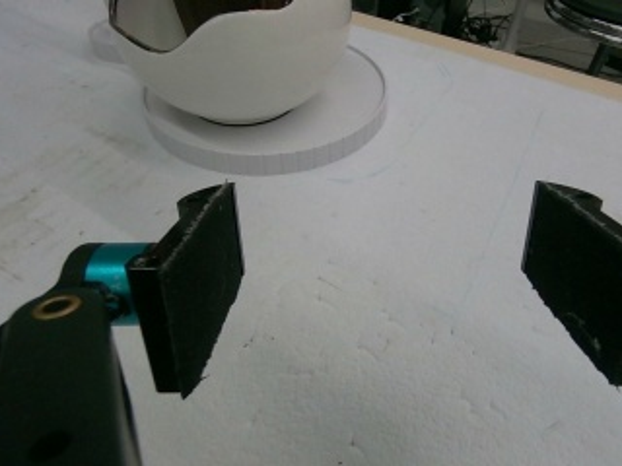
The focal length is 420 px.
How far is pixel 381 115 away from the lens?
0.280 metres

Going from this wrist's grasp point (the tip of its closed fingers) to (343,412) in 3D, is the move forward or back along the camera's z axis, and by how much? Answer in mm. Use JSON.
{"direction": "forward", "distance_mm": 48}

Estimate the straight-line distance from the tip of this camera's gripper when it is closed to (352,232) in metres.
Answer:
0.110

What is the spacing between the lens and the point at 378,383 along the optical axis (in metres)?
0.166

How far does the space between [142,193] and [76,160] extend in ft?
0.181

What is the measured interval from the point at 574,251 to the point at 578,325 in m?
0.016

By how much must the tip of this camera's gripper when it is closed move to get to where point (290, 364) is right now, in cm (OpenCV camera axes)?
(-2.7, 4.7, 6.2)

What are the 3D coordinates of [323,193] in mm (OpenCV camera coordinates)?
(8, -23, 241)

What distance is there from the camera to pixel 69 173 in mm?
256

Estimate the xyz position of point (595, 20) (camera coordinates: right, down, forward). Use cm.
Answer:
(53.8, -40.3, 74.6)

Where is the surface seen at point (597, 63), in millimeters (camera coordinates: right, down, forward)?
(658, -391, 906)

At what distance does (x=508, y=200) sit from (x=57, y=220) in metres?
0.245

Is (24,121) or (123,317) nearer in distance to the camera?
(123,317)

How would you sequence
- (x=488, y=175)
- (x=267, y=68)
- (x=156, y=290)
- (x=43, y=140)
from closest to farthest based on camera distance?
(x=156, y=290) → (x=267, y=68) → (x=488, y=175) → (x=43, y=140)

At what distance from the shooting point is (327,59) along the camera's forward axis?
0.230 m

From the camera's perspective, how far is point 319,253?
0.211 m

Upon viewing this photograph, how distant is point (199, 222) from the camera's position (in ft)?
0.296

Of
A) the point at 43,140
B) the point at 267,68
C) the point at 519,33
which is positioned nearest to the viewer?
the point at 267,68

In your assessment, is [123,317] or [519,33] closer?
[123,317]

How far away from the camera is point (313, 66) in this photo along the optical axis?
0.741 ft

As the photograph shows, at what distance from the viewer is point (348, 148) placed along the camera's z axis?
261 mm

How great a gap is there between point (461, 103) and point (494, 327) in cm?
18.7

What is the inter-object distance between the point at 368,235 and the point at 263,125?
0.329ft

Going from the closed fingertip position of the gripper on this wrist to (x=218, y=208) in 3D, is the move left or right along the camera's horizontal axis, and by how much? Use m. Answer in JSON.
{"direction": "left", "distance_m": 0.040}

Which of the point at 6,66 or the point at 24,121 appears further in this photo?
the point at 6,66

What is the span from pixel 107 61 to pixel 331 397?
318 mm

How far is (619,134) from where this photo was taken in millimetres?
275
